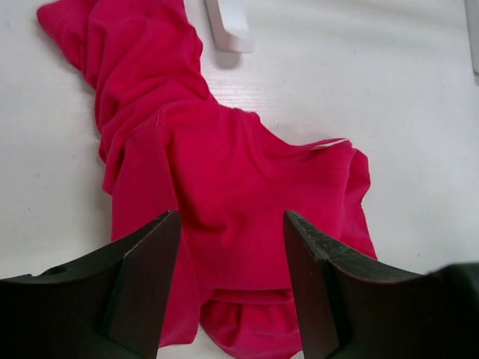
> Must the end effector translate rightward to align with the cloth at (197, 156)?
no
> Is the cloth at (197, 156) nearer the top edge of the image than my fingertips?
yes
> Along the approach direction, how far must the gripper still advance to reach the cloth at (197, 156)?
6.8 cm
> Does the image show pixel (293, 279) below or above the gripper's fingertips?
below
